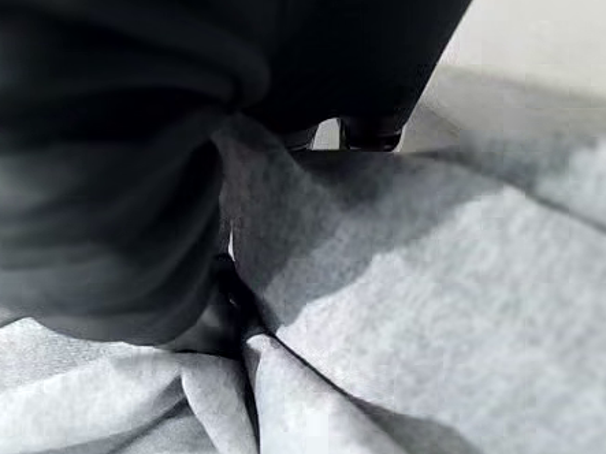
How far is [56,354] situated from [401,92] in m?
0.086

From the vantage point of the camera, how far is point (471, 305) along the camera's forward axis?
0.089 metres

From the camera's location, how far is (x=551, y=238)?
0.094m

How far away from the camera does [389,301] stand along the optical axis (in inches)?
3.33

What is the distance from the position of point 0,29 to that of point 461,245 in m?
0.082

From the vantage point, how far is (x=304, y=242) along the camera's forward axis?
3.21 inches

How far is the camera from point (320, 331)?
0.269 feet

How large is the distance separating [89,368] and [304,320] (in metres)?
0.044

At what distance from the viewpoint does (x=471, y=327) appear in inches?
3.45

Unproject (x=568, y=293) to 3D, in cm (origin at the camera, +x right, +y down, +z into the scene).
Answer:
(5.1, 1.3, 9.1)

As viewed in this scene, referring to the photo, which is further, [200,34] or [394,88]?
[394,88]

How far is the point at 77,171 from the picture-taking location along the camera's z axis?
0.157 feet

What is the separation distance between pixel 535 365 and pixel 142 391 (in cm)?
7.4

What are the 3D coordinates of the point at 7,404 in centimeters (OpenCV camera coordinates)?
(-5.8, 3.5, 7.5)

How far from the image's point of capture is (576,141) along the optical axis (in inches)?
4.47

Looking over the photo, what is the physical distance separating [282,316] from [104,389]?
37mm

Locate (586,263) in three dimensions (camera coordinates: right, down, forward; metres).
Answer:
(0.055, 0.008, 0.093)

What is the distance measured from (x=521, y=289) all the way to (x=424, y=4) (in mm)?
55

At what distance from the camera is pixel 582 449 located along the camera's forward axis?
7.9cm

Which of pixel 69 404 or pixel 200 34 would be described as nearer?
pixel 200 34
